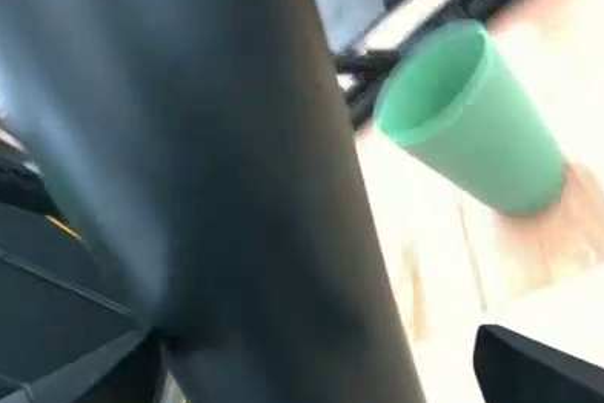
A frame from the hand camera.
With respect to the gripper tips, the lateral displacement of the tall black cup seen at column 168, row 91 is 2.8 centimetres to the left.
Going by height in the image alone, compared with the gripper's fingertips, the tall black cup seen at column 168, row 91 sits higher.
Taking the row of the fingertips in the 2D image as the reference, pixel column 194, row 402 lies below it.
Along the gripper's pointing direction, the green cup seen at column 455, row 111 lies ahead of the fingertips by 19.9 centimetres.
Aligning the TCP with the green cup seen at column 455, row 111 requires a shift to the right.
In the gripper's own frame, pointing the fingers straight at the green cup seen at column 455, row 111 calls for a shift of 9.6 centimetres to the right and 3.6 centimetres up.
